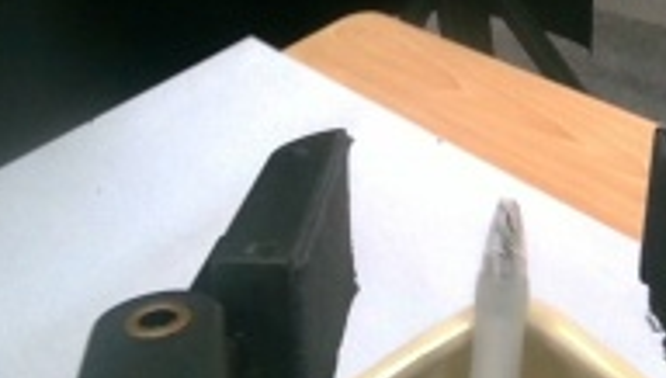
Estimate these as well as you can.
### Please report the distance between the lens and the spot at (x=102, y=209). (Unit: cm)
42cm

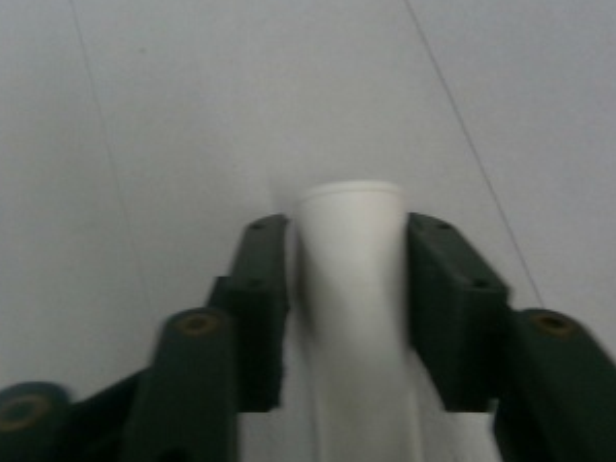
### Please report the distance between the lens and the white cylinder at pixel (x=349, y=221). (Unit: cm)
9cm

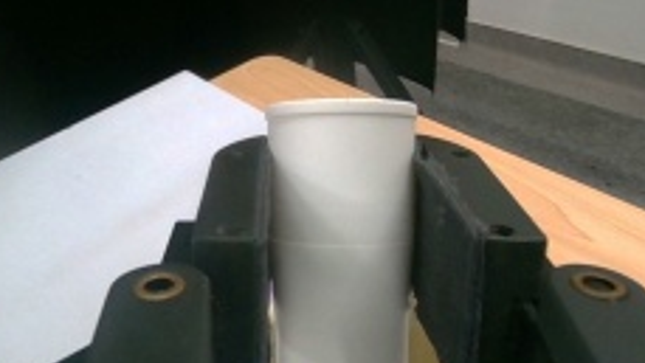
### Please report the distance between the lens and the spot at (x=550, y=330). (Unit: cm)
7cm

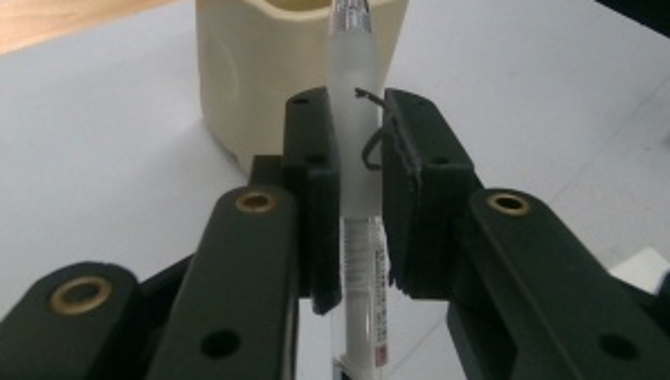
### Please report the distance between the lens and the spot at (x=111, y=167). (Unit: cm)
26cm

